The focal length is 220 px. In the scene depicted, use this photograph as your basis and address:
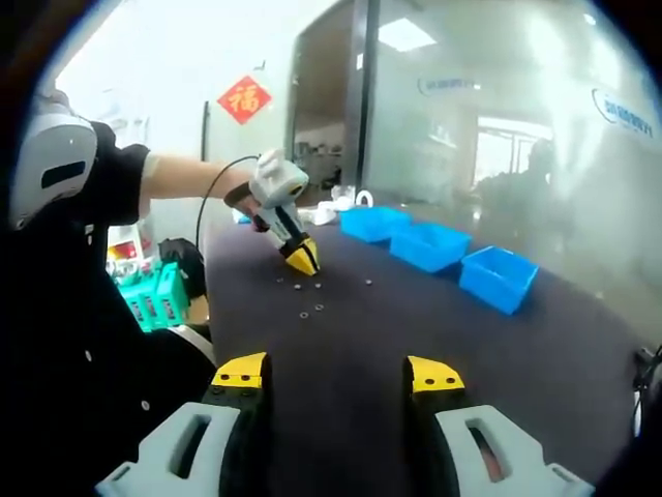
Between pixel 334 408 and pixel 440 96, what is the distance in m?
0.857

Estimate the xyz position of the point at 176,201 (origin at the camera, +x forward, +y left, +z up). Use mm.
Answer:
(1362, 1335, 437)

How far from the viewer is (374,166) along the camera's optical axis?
93.4 centimetres

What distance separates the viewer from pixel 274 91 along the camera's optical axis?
136.7 cm

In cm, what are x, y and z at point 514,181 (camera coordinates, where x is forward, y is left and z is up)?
(44.8, -48.5, 20.7)

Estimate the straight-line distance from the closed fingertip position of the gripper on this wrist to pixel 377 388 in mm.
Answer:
74

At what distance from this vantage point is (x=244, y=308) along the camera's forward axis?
0.849ft

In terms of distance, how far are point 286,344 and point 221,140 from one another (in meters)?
1.761

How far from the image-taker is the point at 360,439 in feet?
0.393

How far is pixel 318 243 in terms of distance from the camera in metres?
0.469

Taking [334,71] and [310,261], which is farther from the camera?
[334,71]

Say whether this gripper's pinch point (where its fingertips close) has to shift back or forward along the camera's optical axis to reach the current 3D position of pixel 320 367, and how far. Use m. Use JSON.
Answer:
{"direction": "forward", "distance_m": 0.059}

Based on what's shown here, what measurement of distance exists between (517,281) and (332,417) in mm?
409

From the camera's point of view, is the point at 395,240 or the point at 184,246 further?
the point at 184,246

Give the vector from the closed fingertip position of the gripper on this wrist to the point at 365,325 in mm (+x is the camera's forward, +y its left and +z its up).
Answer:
(114, -16, -25)

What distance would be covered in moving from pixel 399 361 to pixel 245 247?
14.77 inches

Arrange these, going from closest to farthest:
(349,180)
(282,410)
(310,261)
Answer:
(282,410), (310,261), (349,180)

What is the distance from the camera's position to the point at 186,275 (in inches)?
51.37

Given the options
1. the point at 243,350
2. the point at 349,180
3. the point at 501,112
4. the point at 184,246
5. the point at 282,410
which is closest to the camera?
the point at 282,410

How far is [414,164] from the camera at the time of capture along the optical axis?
2.458 ft

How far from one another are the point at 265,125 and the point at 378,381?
1861 mm

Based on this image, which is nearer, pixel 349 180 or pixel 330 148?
pixel 349 180

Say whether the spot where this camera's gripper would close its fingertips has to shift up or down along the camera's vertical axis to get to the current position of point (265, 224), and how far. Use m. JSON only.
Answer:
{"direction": "up", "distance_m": 0.104}

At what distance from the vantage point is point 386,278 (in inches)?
13.56

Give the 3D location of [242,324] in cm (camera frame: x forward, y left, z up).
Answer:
(23.1, 11.7, -8.1)

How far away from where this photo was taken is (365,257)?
1.364 feet

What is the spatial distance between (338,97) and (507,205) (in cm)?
120.5
